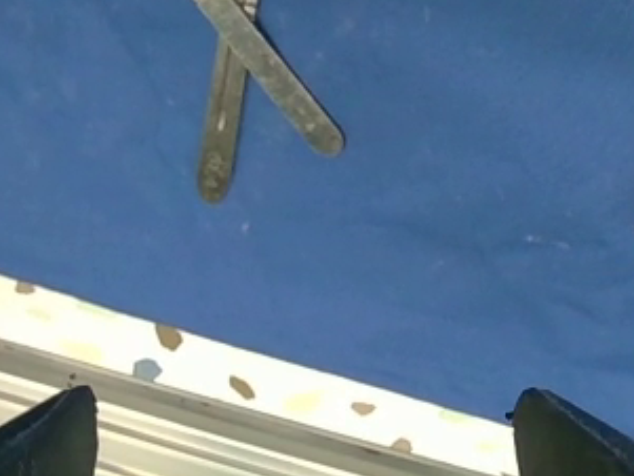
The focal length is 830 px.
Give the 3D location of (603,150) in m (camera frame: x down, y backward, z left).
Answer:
(-0.025, -0.239, -0.081)

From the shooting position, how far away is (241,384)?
0.34m

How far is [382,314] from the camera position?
0.29 m

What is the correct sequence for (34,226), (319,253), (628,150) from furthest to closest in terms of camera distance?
1. (34,226)
2. (319,253)
3. (628,150)

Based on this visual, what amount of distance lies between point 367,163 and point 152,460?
0.20 meters

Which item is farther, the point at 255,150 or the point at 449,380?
the point at 449,380

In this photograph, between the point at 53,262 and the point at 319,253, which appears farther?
the point at 53,262

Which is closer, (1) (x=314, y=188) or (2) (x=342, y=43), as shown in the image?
(2) (x=342, y=43)

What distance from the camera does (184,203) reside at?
0.950ft

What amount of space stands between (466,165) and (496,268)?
0.04 m

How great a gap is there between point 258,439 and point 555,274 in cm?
15.7

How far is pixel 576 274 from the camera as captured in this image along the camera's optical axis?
10.37 inches

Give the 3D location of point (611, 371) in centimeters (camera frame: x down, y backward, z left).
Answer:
(4.6, -28.1, -10.1)

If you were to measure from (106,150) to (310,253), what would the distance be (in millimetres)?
78

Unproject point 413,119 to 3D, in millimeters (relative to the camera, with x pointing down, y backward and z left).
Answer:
(-35, -249, -29)

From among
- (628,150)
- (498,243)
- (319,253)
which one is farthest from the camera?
(319,253)

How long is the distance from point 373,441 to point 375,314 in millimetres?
74

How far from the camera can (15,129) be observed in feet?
0.96

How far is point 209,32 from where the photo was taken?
0.823 feet

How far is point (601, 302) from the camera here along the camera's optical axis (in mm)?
266

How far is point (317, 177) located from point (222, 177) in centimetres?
3.3

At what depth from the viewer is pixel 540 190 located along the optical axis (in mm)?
250

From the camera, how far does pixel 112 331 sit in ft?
1.13
